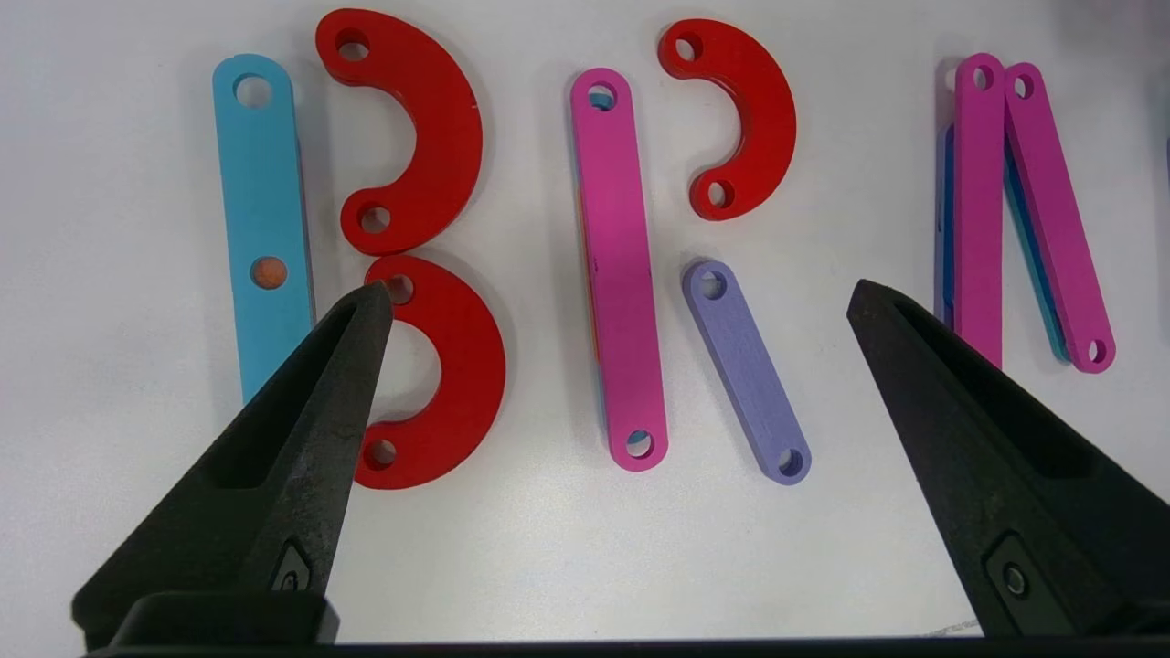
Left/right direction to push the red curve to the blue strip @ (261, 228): left.
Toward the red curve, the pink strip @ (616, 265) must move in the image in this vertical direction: up.
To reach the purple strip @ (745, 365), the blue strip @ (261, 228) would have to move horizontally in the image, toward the right.
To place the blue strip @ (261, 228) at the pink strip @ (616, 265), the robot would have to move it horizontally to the right in the image.
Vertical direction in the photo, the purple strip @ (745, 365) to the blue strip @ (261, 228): up.
